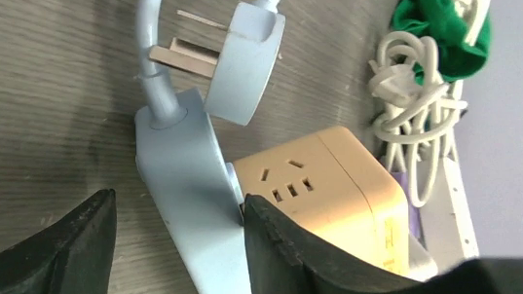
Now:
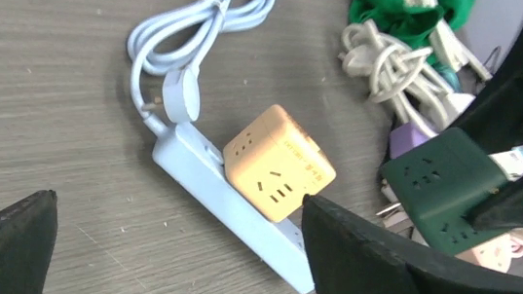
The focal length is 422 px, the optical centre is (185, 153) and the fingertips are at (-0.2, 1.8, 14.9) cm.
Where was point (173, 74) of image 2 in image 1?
[256, 19]
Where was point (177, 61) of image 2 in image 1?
out of view
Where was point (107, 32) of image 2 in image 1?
out of view
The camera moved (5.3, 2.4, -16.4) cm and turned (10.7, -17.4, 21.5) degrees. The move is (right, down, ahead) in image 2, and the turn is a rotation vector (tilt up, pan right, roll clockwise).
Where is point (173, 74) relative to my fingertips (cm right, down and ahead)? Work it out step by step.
In image 1: (256, 19)
Lens distortion: small
Without the rotation = (256, 19) rotated by (-10.7, 17.4, -21.5) degrees = (345, 52)
Disparity in x = 345 − 173 = 172 px
Pixels from centre = 345 − 185 = 160 px
Depth = (focal length × move right − pixels from centre × move ahead) ÷ disparity = (422 × 5.3 − 160 × (-16.4)) ÷ 172 = (2236.6 − (-2624)) ÷ 172 = 4860.6 ÷ 172 = 28.3 cm
Right of the camera = (x − centre x) × depth ÷ focal length = (173 − 185) × 28.3 ÷ 422 = -0.8 cm
Down from the camera = (y − centre y) × depth ÷ focal length = (74 − 153) × 28.3 ÷ 422 = -5.3 cm
From the fingertips = (right, down, depth) − fingertips = (-0.8, -5.3, 28.3) − (-0.2, 1.8, 14.9) = (-0.6, -7.1, 13.4) cm
Between the fingers? no
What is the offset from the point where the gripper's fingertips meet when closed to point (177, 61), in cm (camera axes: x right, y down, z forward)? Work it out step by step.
In image 1: out of view, so can't triangulate
Depth ≈ 32.6 cm
Right of the camera = (x − centre x) × depth ÷ focal length = (177 − 185) × 32.6 ÷ 422 = -0.6 cm
Down from the camera = (y − centre y) × depth ÷ focal length = (61 − 153) × 32.6 ÷ 422 = -7.1 cm
From the fingertips = (right, down, depth) − fingertips = (-0.6, -7.1, 32.6) − (-0.2, 1.8, 14.9) = (-0.4, -8.9, 17.7) cm
Between the fingers? no
